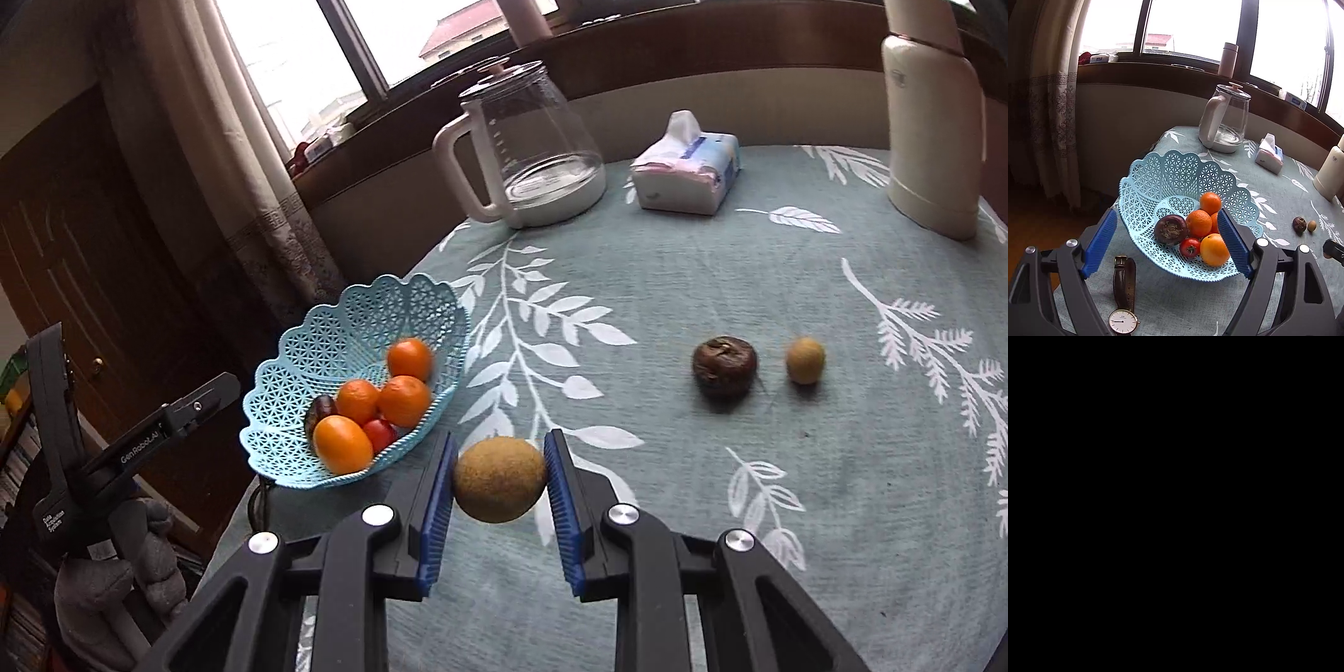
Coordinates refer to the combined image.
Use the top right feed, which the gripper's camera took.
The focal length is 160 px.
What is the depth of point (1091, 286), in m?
0.13
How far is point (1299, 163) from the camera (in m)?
0.50
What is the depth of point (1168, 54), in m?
0.67
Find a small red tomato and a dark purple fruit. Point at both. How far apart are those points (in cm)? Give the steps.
Small red tomato: pixel (1189, 247), depth ≈ 17.7 cm
Dark purple fruit: pixel (1171, 229), depth ≈ 18.9 cm
Offset across the image ≈ 3.1 cm
Depth offset = 18.9 - 17.7 = 1.2 cm
Total distance = √(offset across the image² + depth offset²) = √(3.1² + 1.2²) = 3.3 cm
